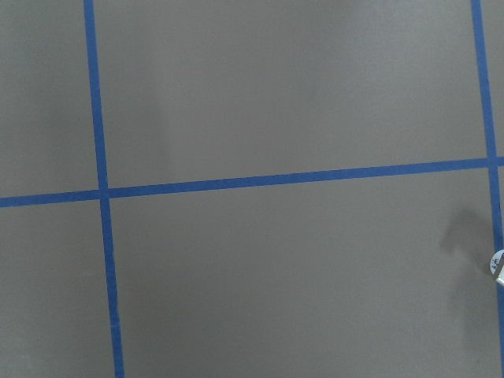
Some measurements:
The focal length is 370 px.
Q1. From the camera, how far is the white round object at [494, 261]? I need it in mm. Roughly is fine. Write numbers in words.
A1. Three hundred seventy-four millimetres

